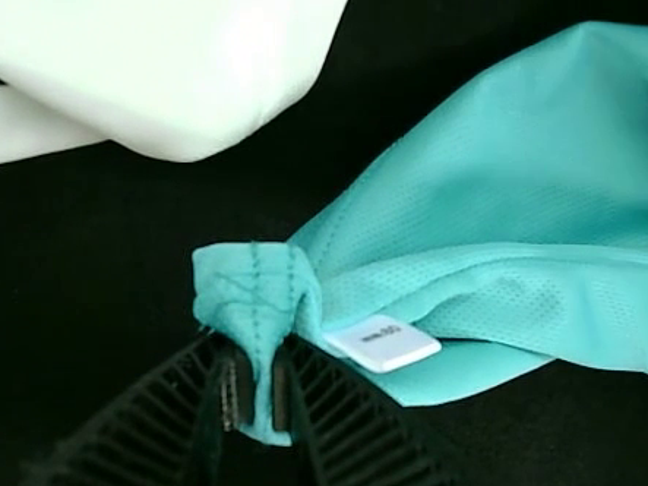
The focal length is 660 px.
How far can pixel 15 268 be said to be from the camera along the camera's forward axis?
0.629ft

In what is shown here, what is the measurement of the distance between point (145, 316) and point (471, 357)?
0.312 ft

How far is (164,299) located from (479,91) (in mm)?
105

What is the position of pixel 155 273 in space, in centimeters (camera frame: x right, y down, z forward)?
(-4.8, 0.9, 19.1)

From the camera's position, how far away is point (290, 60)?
0.155 meters

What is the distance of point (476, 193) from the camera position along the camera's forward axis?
0.516 feet

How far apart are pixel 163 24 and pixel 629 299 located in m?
0.124

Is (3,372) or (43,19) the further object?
(3,372)

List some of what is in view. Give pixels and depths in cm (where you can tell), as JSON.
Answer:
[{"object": "white cloth", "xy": [114, 22], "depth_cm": 14.2}, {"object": "teal shirt", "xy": [553, 183], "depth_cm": 16.0}, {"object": "small white label", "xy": [381, 341]}]

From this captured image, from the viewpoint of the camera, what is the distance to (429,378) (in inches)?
6.36

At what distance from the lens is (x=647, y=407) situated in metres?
0.198

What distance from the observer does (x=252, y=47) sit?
0.149 metres

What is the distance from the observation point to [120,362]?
0.200m

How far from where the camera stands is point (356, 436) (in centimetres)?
9.4

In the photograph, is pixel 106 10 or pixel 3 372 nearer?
pixel 106 10

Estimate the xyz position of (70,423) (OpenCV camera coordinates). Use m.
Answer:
(-0.079, 0.056, 0.207)

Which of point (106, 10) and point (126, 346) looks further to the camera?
point (126, 346)

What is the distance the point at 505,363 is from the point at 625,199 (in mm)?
50
